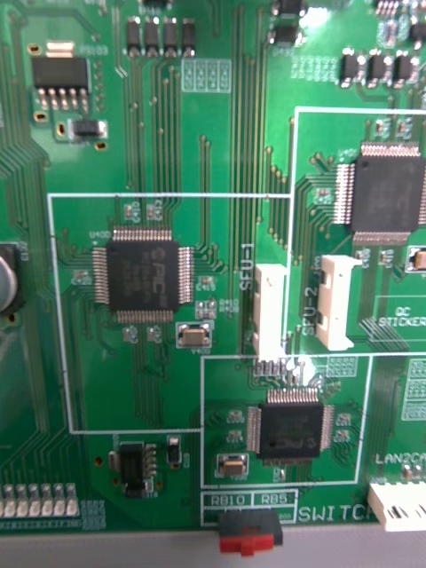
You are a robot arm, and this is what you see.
Input: Depth reading at point (163, 212), in metres?
Output: 0.048 metres
Input: Depth reading at point (293, 349), in metres?
Output: 0.053 metres
Input: Depth reading at point (382, 175), in metres?
Output: 0.048 metres
Input: Depth reading at point (171, 17), in metres?
Output: 0.043 metres
Input: Depth reading at point (335, 485), in metres?
Output: 0.059 metres
